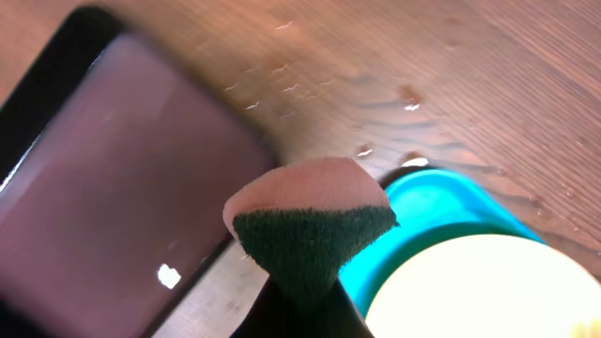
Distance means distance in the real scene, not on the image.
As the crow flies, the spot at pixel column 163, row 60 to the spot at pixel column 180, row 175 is nine centimetres.
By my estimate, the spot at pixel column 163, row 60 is twenty-four centimetres from the camera.
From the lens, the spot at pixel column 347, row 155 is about twenty-five centimetres away.
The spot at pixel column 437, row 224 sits twenty-five centimetres from the camera.
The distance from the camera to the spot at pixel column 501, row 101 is twenty-four centimetres.
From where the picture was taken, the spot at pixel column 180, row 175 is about twenty-five centimetres away.
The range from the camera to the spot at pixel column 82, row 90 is twenty-five centimetres.
